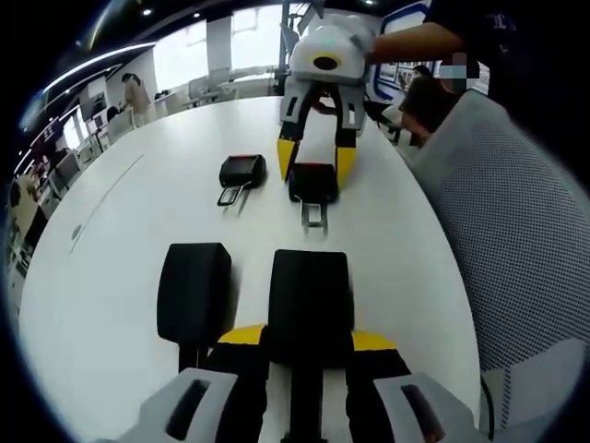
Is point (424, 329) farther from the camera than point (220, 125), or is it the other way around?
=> point (220, 125)
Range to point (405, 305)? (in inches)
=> 5.4
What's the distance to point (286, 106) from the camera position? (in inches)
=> 7.7
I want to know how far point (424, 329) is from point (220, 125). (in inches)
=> 20.4
